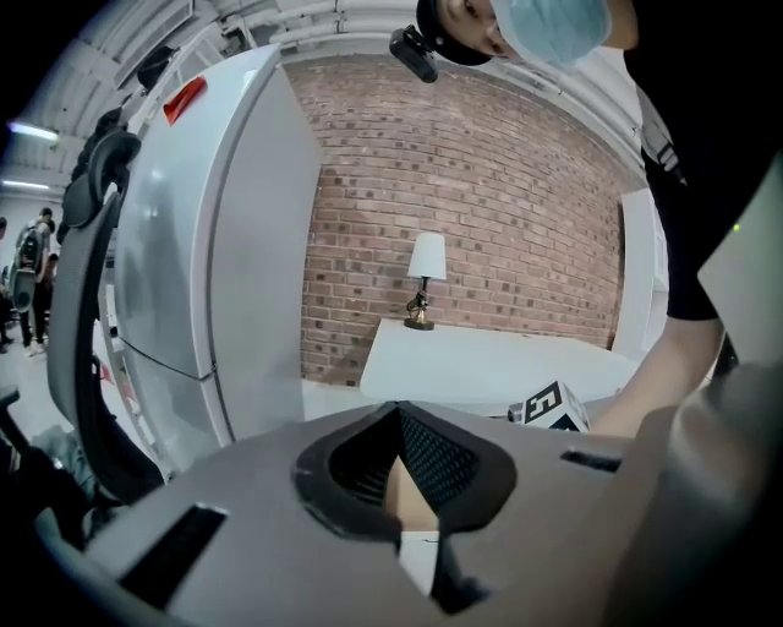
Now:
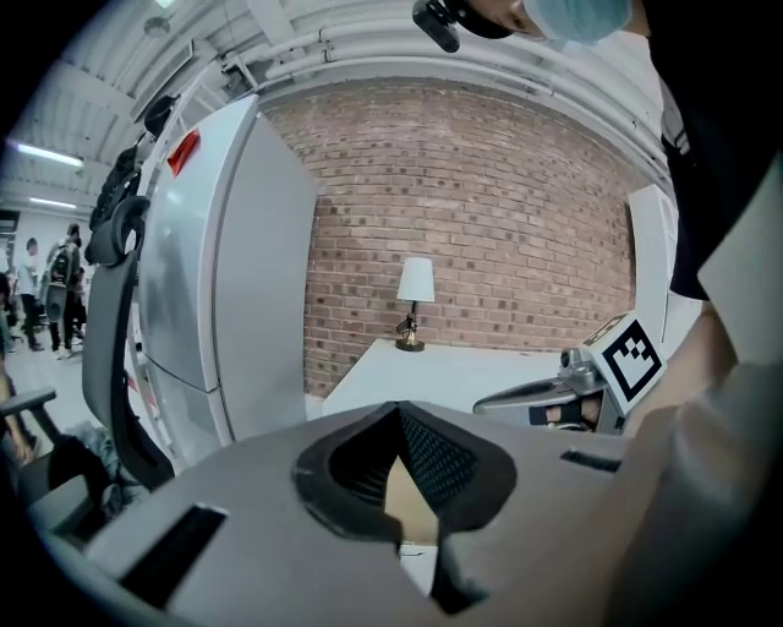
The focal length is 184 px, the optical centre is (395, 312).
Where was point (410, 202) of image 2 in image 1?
[420, 179]
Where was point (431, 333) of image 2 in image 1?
[437, 313]
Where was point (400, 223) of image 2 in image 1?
[410, 199]
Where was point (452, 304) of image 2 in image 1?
[459, 284]
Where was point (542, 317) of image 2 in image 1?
[541, 302]
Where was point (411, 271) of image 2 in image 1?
[423, 247]
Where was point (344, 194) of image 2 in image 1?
[350, 165]
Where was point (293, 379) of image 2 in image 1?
[289, 363]
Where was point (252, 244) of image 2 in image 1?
[257, 202]
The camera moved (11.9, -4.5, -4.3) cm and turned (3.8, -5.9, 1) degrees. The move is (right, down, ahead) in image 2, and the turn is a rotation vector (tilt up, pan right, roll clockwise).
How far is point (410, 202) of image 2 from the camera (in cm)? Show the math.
In image 1: (420, 179)
Lens distortion: too large to triangulate
Estimated depth ≈ 85.0 cm
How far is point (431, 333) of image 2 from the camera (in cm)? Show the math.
In image 1: (437, 313)
Lens distortion: small
Corrected for the turn = (437, 313) rotated by (-3.8, 5.9, -1) degrees = (458, 325)
Disparity in x = 458 - 431 = 27 px
Pixels from centre = 458 - 395 = 63 px
Depth = (focal length · move right - pixels from centre · move ahead) / disparity = (184 · 11.9 - 63 · (-4.3)) / 27 = (2189.6 - (-270.9)) / 27 = 2460.5 / 27 = 91.1 cm
